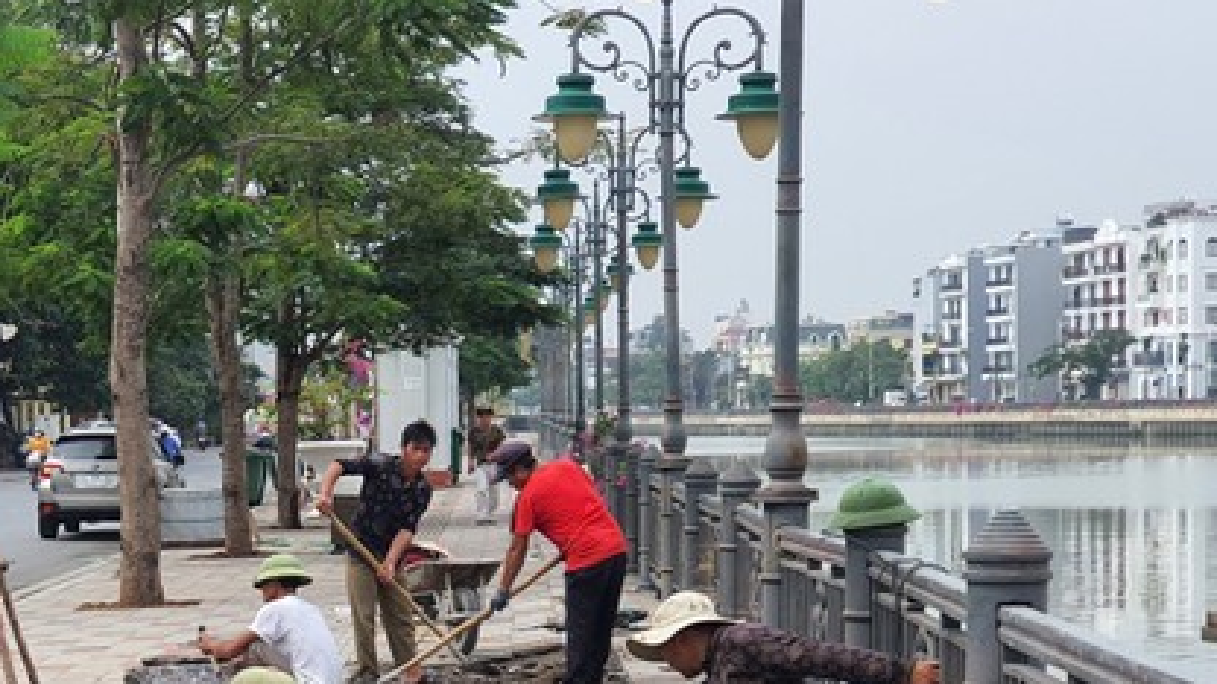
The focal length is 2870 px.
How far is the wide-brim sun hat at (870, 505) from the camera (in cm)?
1067.2
